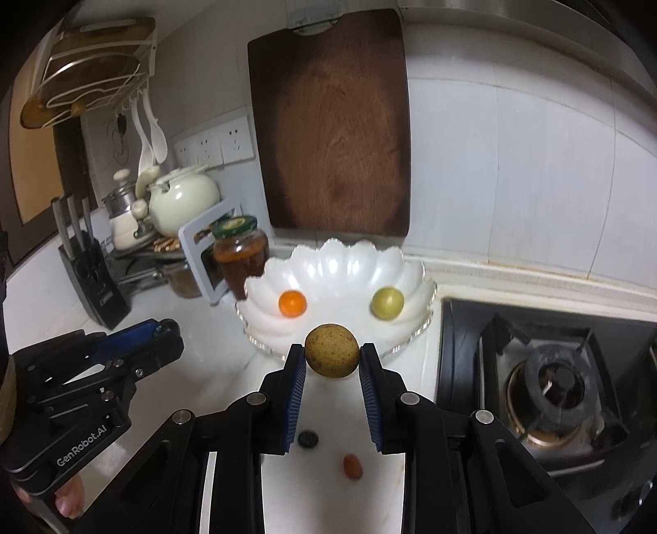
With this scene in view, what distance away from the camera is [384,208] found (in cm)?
38.7

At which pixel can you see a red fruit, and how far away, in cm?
[352,466], 19.8 cm

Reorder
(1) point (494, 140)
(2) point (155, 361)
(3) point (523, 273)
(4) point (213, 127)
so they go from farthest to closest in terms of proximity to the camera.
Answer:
(4) point (213, 127)
(3) point (523, 273)
(1) point (494, 140)
(2) point (155, 361)

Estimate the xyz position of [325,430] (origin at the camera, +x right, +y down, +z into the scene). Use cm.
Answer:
(-0.7, 16.4, 24.7)

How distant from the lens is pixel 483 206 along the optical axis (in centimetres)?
35.2

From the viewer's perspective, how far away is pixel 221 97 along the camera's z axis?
38.1 cm

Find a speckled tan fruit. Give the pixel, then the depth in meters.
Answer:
(332,349), 0.112 meters

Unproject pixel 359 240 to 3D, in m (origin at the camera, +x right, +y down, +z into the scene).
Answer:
(0.053, -0.079, 0.471)

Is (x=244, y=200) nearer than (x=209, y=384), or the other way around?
(x=209, y=384)

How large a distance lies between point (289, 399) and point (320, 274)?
38.4 cm

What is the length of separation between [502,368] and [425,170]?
31.5 cm

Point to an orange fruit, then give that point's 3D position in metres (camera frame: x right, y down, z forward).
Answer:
(292, 303), at (-0.060, 0.032, 0.386)

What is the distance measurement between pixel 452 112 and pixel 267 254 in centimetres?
38.9

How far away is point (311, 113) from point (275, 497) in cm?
50.9

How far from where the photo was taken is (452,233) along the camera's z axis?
0.401 metres

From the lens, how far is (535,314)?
1.077 ft

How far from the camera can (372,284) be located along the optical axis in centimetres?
44.3

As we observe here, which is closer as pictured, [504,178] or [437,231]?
[504,178]

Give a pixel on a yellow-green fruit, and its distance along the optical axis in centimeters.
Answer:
[387,303], 35.0 centimeters

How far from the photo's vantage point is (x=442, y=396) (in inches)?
10.19

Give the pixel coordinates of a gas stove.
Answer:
(550, 382)

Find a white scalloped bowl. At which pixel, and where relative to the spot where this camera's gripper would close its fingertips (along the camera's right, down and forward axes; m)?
[410,270], offset (0.126, -0.055, 0.265)

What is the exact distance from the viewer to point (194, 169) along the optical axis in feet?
1.323
